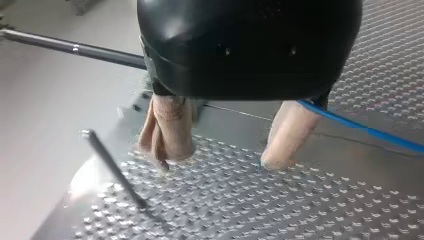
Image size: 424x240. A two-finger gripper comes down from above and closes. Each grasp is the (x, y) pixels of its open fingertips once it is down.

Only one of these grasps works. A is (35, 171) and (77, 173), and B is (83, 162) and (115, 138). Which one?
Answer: B

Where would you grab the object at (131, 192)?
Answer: [[79, 149], [121, 151]]

